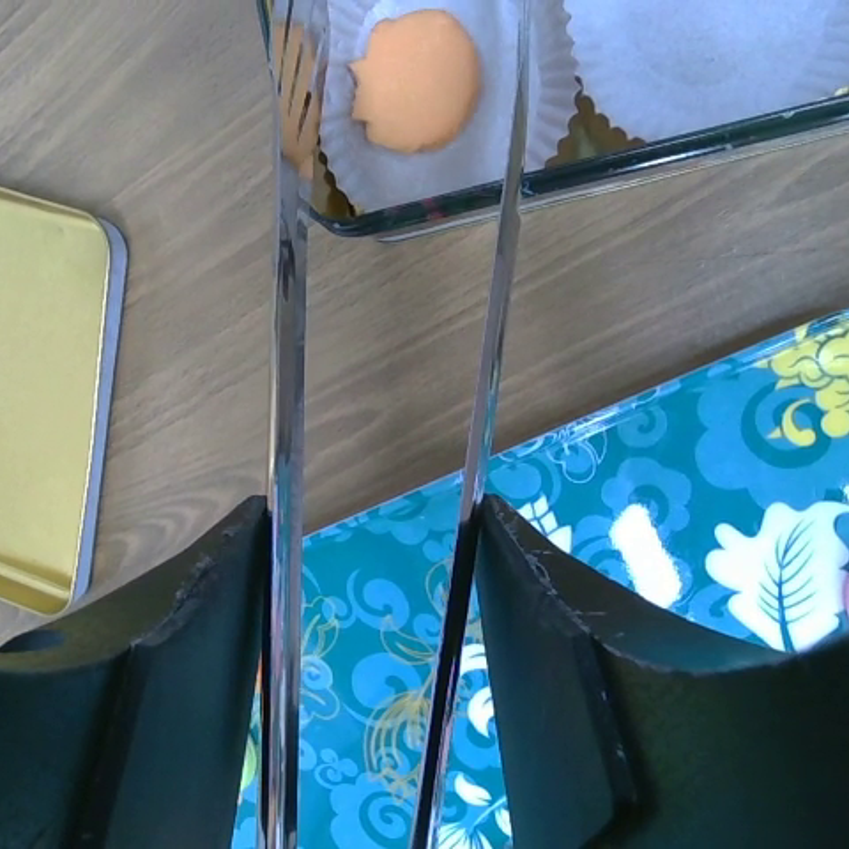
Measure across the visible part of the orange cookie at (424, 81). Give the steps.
Real span ≈ 3.9 cm
Opposite edges: (357, 84), (480, 79)
Span in the image = √((480 − 357)² + (84 − 79)²) = 123 px
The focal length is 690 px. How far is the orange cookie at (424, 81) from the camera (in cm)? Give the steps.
Distance = focal length × real span / span in the image = 690 × 3.9 / 123 = 21.9 cm
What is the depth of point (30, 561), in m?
0.315
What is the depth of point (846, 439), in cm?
21.2
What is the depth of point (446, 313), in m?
0.243
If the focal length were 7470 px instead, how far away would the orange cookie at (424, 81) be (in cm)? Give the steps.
Distance = focal length × real span / span in the image = 7470 × 3.9 / 123 = 236.9 cm
